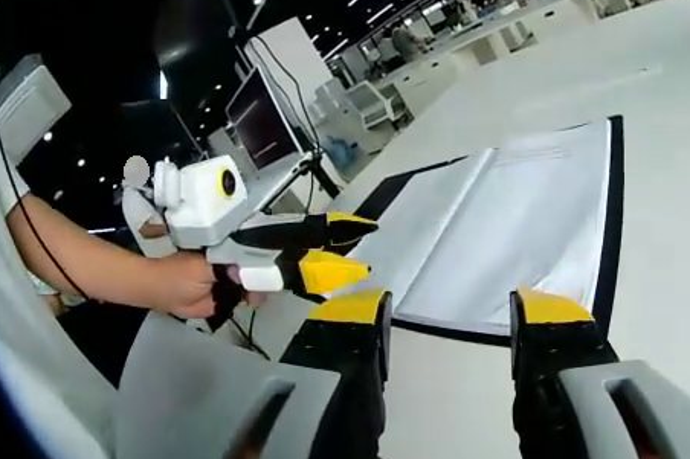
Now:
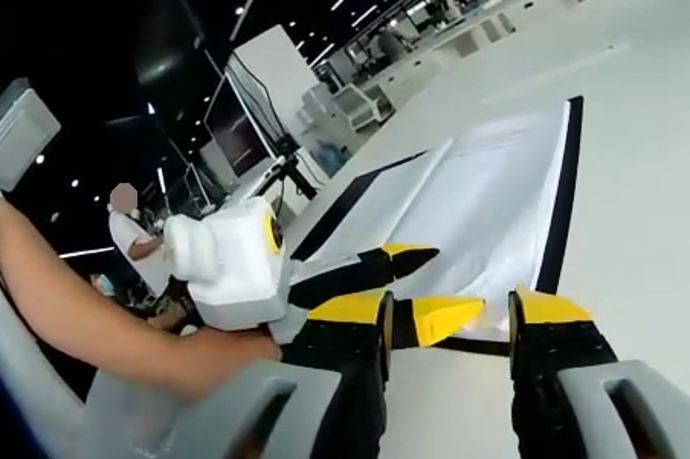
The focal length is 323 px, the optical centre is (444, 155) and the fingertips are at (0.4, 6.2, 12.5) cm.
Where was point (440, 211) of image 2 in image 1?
[490, 218]
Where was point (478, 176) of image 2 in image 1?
[526, 186]
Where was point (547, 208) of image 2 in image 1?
[600, 223]
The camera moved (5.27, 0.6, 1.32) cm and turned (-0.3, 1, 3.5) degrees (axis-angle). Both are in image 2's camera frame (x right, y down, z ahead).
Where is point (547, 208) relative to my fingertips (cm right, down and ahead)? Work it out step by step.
In image 1: (600, 223)
Lens distortion: too large to triangulate
Depth by eye ≈ 24.0 cm
Right of the camera ≈ 8.0 cm
Down from the camera ≈ 4.1 cm
Offset = (right, down, depth) − fingertips = (8.0, 4.1, 24.0) − (0.4, 6.2, 12.5) = (7.6, -2.1, 11.5) cm
Between the fingers? no
